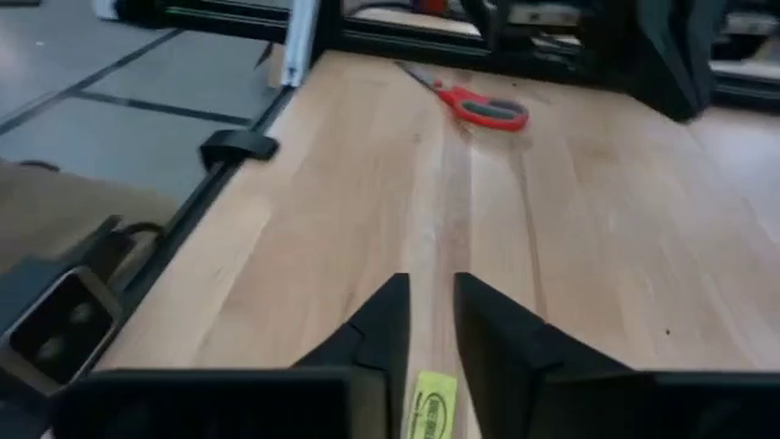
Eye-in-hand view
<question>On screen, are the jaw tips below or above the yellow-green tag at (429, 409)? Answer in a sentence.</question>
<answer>The jaw tips appear above the yellow-green tag at (429, 409) in the photo.</answer>
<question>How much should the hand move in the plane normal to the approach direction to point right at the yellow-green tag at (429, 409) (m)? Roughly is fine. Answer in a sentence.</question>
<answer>Aligning the claw with the yellow-green tag at (429, 409) in the gripper's frame takes 0.01m to the right and 0.10m down.</answer>
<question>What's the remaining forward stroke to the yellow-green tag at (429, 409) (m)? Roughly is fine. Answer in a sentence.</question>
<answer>The fingertips would come level with the yellow-green tag at (429, 409) after a forward move of 0.05m.</answer>
